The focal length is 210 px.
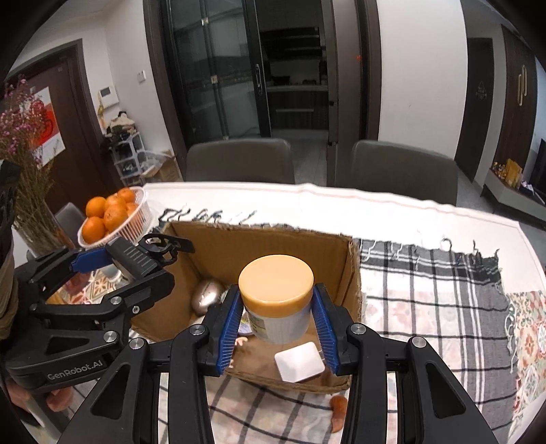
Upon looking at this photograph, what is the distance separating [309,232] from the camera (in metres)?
0.215

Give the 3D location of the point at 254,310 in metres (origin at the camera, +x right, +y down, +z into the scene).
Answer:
(-0.011, 0.038, 0.102)

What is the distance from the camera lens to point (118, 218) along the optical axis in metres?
0.393

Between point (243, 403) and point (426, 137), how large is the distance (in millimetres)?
1503

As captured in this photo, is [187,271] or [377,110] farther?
[377,110]

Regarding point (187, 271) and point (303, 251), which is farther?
point (187, 271)

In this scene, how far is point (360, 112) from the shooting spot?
1.190 m

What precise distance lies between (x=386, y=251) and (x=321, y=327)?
1.114ft

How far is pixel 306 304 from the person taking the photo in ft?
0.347

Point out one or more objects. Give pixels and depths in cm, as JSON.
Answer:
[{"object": "tan lid", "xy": [276, 300], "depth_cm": 9.8}, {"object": "silver mouse", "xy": [206, 295], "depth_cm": 29.7}, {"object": "box", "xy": [266, 242], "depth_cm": 23.7}, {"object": "checked cloth", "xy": [427, 290], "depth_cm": 29.5}, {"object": "light", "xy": [136, 259], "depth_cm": 12.7}]

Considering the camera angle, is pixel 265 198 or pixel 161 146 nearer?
pixel 265 198

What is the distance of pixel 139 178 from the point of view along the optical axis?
1.495m

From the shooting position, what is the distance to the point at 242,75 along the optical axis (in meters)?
1.099

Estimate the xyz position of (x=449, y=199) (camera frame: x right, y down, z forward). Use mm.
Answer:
(535, -110, 479)

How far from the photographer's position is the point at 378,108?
96.2 cm

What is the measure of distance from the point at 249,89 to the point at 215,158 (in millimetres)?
934

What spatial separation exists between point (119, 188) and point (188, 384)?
2137mm

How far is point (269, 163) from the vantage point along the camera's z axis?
568 millimetres
